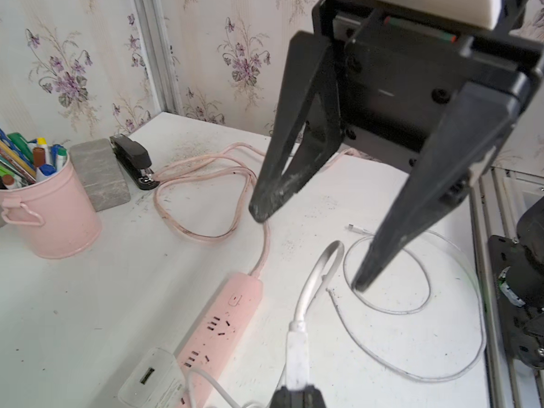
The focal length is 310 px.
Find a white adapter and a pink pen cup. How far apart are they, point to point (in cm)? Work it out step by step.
White adapter: pixel (152, 391), depth ≈ 25.0 cm
Pink pen cup: pixel (50, 212), depth ≈ 39.6 cm
Gap in the image plane ≈ 24.4 cm
Depth gap = 39.6 - 25.0 = 14.6 cm
Straight-line distance = √(gap in the image plane² + depth gap²) = √(24.4² + 14.6²) = 28.4 cm
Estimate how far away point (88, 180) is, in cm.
50.2
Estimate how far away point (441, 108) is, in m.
0.13
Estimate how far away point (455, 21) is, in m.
0.12
